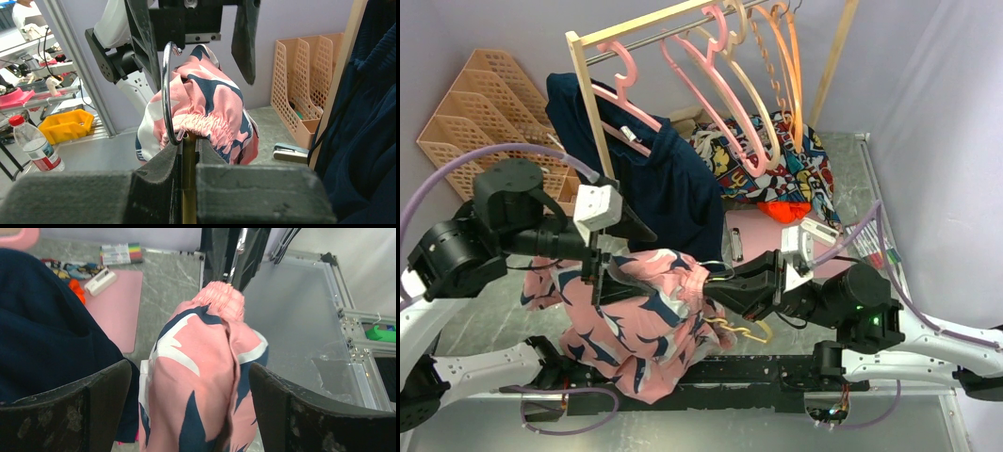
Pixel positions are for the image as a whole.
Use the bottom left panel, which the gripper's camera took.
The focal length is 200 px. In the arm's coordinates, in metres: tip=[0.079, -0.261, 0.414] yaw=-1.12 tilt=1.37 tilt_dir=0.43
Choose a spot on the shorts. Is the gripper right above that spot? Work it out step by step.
Shorts: pixel (196, 382)
Spot straight below the gripper: (189, 364)
Offset right in the picture ≈ 0.003 m
Offset up in the picture ≈ -0.019 m
Picture right, in the arm's axes = (cos(yaw), sin(yaw)) = (cos(-1.12), sin(-1.12)) = (0.436, -0.900)
Picture up, in the arm's axes = (-sin(yaw), cos(yaw)) = (0.900, 0.436)
Move = offset right × picture right + offset up × picture up = 0.003 × (0.436, -0.900) + (-0.019) × (0.900, 0.436) = (-0.016, -0.011) m
Goal = tip + move = (0.079, -0.261) + (-0.016, -0.011) = (0.063, -0.272) m
Distance to move = √((-0.016)² + (-0.011)²) = 0.019 m
Lined up (within 0.02 m)? 0.019 < 0.02, so yes
